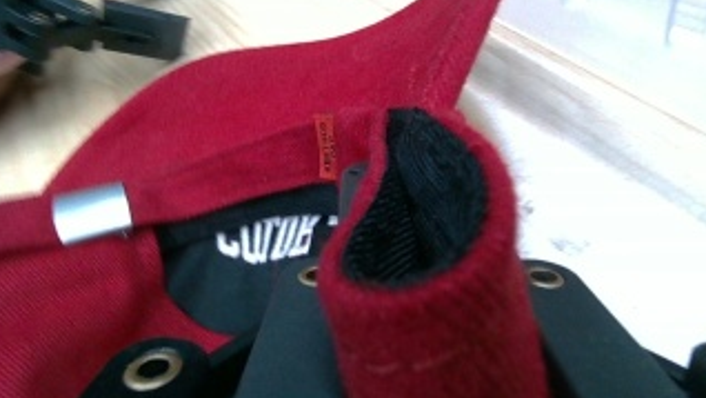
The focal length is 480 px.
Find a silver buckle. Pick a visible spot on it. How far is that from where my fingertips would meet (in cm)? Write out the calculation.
Where the fingertips would meet: at (401, 212), depth ≈ 11.2 cm
Silver buckle: at (92, 212), depth ≈ 16.8 cm
Ahead = object depth − fingertip depth = 16.8 − 11.2 = 5.6 cm
Right of the fingertips ≈ -10.3 cm
Down from the fingertips ≈ 0.3 cm
Total distance = √(ahead² + right² + down²) = √(5.6² + (-10.3)² + 0.3²) = 11.7 cm
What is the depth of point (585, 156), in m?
0.17
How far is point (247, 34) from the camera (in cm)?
25.3
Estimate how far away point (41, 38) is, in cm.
20.7
